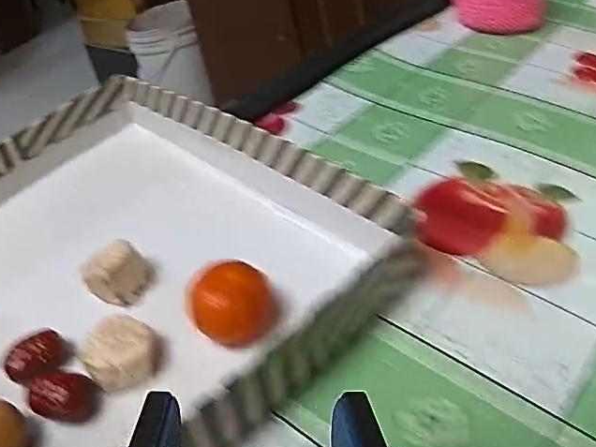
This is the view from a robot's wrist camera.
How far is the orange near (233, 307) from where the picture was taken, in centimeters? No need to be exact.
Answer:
~21 centimeters.
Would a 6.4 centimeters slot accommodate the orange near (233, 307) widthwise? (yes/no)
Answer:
Yes.
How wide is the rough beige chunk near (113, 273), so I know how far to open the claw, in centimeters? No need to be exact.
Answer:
~3 centimeters.
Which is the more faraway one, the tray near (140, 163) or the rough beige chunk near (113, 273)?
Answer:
The tray.
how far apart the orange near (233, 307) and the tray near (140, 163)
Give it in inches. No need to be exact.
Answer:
~6 inches.
